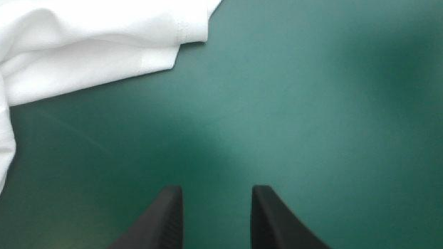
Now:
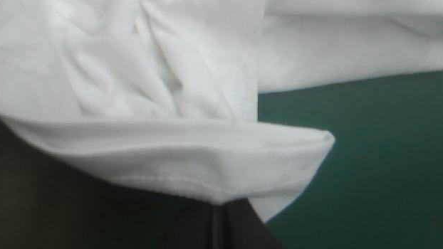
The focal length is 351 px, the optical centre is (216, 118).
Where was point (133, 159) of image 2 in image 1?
out of view
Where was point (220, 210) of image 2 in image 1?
on the gripper
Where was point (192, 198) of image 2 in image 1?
on the gripper
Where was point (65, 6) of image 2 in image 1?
out of view
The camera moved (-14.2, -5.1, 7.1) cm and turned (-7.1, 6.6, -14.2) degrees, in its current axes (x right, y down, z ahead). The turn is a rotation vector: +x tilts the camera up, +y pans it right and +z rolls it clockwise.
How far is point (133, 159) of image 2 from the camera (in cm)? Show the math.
Same point in image 1: out of view, so can't triangulate
Depth by eye: about 11.7 cm
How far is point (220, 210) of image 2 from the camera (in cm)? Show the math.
Same point in image 1: it moves with the camera, so can't triangulate
Depth by eye: about 10.3 cm
